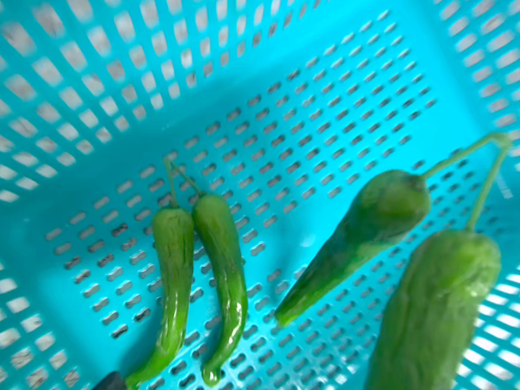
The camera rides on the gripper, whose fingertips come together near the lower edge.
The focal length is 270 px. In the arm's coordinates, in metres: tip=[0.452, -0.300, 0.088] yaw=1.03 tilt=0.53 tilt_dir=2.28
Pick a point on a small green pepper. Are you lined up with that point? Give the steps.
Small green pepper: pixel (216, 229)
Spot straight below the gripper: (218, 327)
Offset right in the image ≈ -0.002 m
Offset up in the image ≈ 0.052 m
Image right, in the arm's axes = (cos(yaw), sin(yaw)) = (cos(1.03), sin(1.03)) = (0.515, 0.857)
Image up, in the arm's axes = (-sin(yaw), cos(yaw)) = (-0.857, 0.515)
Move = offset right × image right + offset up × image up = -0.002 × (0.515, 0.857) + 0.052 × (-0.857, 0.515) = (-0.046, 0.025) m
Target = tip + move = (0.452, -0.300) + (-0.046, 0.025) = (0.406, -0.275) m
Distance to move = √((-0.046)² + 0.025²) = 0.052 m
Lined up (within 0.02 m)? 0.052 ≥ 0.02, so no
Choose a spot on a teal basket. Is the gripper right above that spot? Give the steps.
Teal basket: pixel (24, 97)
Spot straight below the gripper: (218, 327)
Offset right in the image ≈ -0.079 m
Offset up in the image ≈ 0.098 m
Image right, in the arm's axes = (cos(yaw), sin(yaw)) = (cos(1.03), sin(1.03)) = (0.515, 0.857)
Image up, in the arm's axes = (-sin(yaw), cos(yaw)) = (-0.857, 0.515)
Move = offset right × image right + offset up × image up = -0.079 × (0.515, 0.857) + 0.098 × (-0.857, 0.515) = (-0.125, -0.017) m
Target = tip + move = (0.452, -0.300) + (-0.125, -0.017) = (0.327, -0.317) m
Distance to move = √((-0.125)² + (-0.017)²) = 0.126 m
Lined up (within 0.02 m)? 0.126 ≥ 0.02, so no
